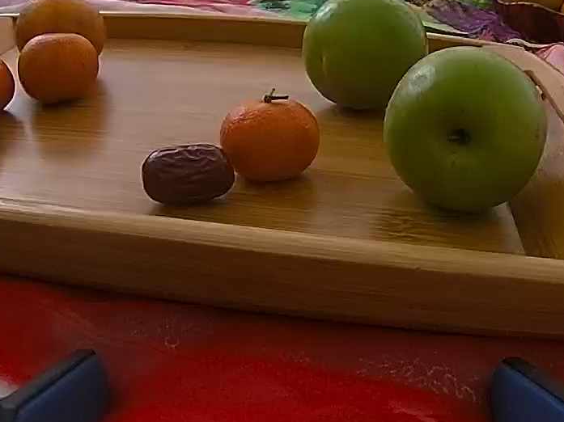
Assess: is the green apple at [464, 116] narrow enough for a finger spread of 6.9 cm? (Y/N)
Y

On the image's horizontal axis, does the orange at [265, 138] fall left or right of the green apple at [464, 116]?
Left

